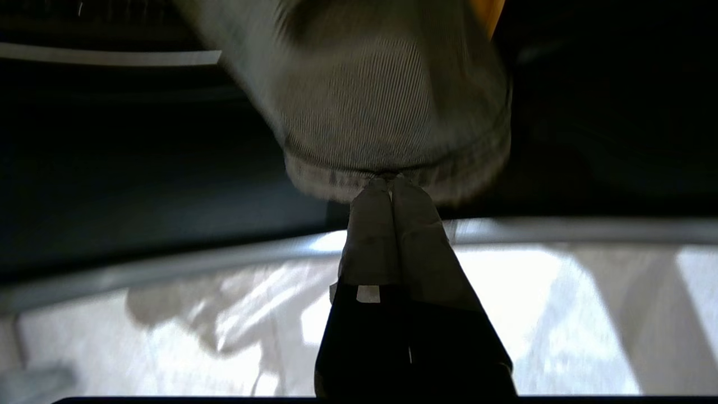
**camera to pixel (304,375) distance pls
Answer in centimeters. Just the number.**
69.0

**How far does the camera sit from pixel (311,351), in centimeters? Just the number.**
67.5

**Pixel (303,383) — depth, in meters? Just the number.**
0.693

